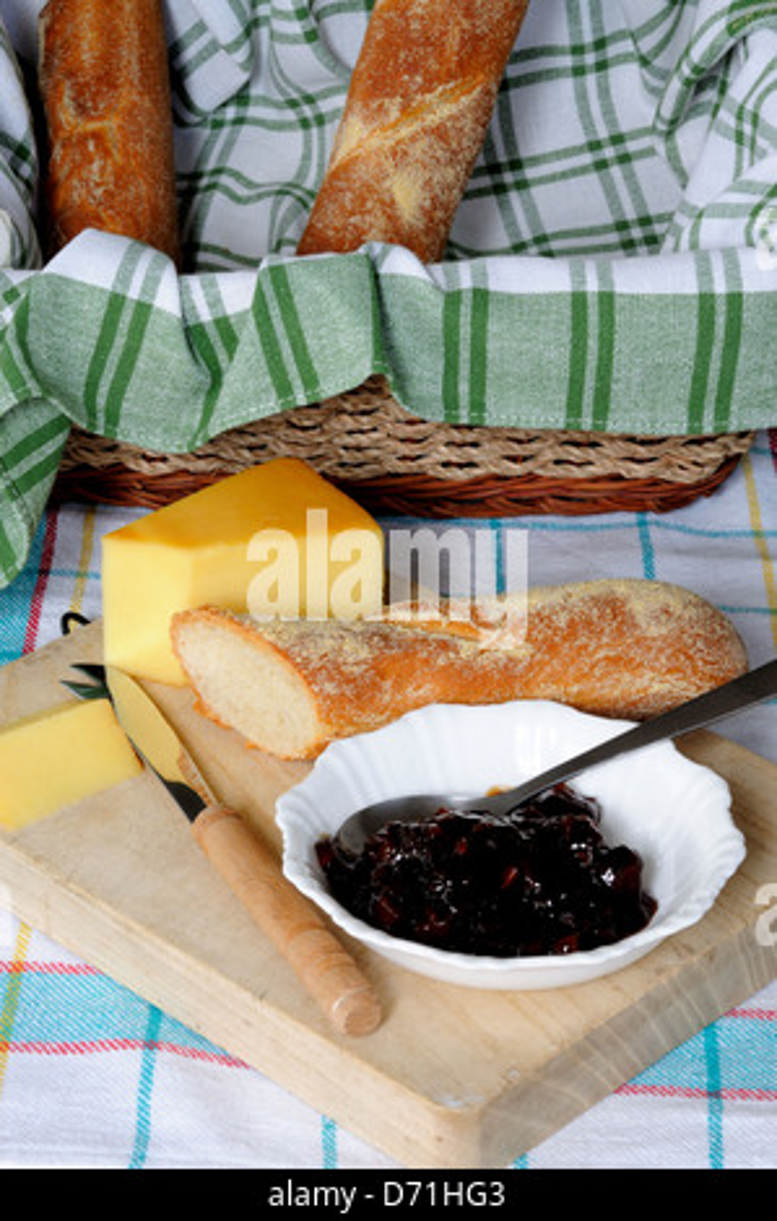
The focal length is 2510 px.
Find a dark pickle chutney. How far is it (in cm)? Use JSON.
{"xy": [495, 879], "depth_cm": 77.5}
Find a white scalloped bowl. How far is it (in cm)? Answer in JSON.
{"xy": [505, 759], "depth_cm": 86.8}
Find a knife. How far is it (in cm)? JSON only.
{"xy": [240, 855], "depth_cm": 81.5}
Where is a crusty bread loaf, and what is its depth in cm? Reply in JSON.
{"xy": [453, 668], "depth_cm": 90.0}
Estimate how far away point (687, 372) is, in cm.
100.4
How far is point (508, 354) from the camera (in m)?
0.992
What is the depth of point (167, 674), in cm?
93.0
